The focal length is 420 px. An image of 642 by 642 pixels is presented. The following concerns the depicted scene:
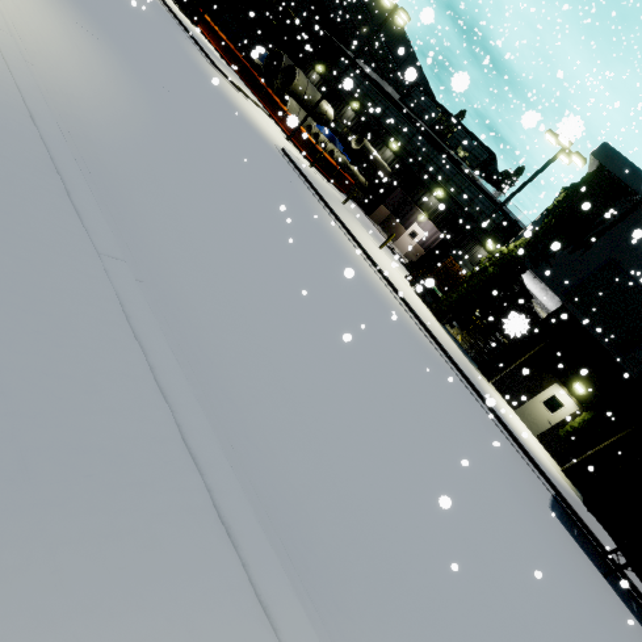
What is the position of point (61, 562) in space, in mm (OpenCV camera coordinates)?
(-1456, 1357, 2243)

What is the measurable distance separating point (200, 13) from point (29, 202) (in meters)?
41.4

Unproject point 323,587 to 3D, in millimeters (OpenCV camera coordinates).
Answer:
(25, 2596, 3865)

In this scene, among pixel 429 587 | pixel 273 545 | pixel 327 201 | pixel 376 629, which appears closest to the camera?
pixel 273 545

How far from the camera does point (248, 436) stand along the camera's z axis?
15.3ft

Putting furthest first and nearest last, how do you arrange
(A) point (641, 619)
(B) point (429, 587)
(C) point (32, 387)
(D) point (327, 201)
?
(D) point (327, 201) → (A) point (641, 619) → (B) point (429, 587) → (C) point (32, 387)

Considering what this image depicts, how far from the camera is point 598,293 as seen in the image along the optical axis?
64.9 feet

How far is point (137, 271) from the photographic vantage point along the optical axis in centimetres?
526

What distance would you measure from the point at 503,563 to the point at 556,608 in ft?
5.68

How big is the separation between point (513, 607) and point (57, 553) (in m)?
7.16

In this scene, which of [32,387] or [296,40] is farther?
[296,40]

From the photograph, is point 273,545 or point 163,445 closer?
point 163,445

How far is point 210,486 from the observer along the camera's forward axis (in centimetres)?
337

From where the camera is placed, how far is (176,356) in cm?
461

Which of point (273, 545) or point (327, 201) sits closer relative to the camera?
point (273, 545)

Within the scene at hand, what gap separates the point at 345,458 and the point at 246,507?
264 cm

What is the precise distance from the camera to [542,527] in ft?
36.4

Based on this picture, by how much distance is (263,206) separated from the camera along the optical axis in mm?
12636

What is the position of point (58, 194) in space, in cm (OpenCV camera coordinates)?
(-291, -137, 481)

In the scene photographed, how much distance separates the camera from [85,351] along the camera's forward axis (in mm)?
3478

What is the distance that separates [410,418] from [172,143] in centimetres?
844

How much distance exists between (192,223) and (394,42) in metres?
53.4

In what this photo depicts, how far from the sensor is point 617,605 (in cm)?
1118
